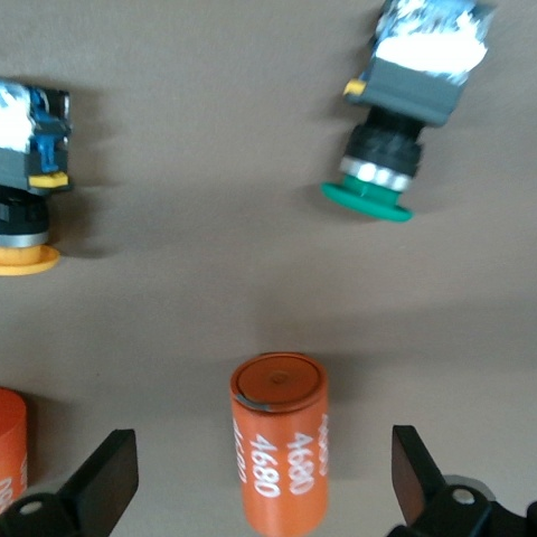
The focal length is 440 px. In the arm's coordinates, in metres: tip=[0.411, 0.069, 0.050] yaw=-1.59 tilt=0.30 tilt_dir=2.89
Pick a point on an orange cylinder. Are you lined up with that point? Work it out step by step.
Orange cylinder: pixel (280, 388)
Where the gripper would land: (276, 385)
Error right in the picture ~ 0.001 m
Error up in the picture ~ -0.003 m
Picture right, in the arm's axes = (cos(yaw), sin(yaw)) = (cos(-1.59), sin(-1.59)) = (-0.019, -1.000)
Picture up, in the arm's axes = (-sin(yaw), cos(yaw)) = (1.000, -0.019)
Move = error right * picture right + error up * picture up = 0.001 * (-0.019, -1.000) + (-0.003) * (1.000, -0.019) = (-0.003, -0.001) m
Goal = tip + move = (0.411, 0.069) + (-0.003, -0.001) = (0.408, 0.068) m
Distance to move = sqrt((-0.003)**2 + (-0.001)**2) = 0.003 m
Lined up (within 0.02 m)? 0.003 < 0.02, so yes
